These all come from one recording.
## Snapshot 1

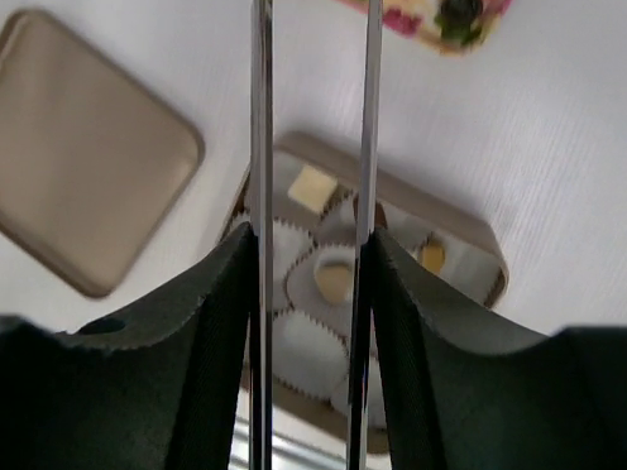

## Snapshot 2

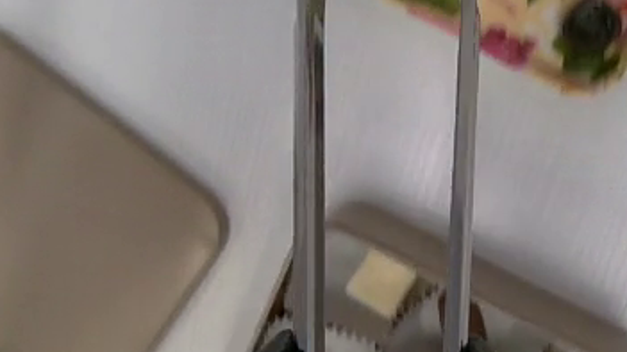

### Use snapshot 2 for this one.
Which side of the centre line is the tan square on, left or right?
Left

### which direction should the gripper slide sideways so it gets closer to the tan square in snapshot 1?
Left

